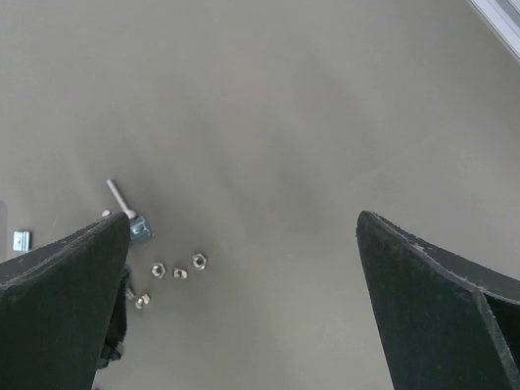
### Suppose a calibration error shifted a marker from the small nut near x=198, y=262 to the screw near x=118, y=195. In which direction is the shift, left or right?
Left.

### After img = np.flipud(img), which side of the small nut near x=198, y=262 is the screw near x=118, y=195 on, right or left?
Left.

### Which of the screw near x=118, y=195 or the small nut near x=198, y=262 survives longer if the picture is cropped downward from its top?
The small nut.

